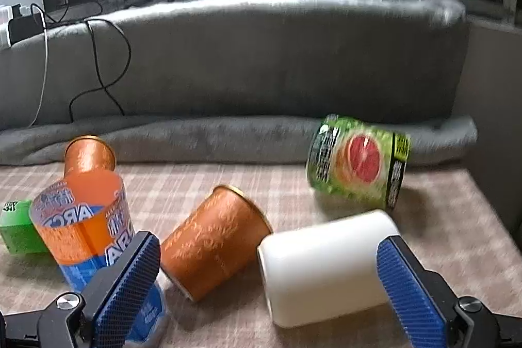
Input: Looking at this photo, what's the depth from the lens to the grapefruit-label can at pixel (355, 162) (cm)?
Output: Around 29.4 centimetres
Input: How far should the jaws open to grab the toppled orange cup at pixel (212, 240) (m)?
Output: Around 0.061 metres
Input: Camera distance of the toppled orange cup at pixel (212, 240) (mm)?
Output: Around 230 millimetres
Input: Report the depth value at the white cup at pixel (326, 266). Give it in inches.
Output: Around 7.6 inches
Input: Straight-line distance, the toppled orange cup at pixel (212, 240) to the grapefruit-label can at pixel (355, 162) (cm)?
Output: Around 15.1 centimetres
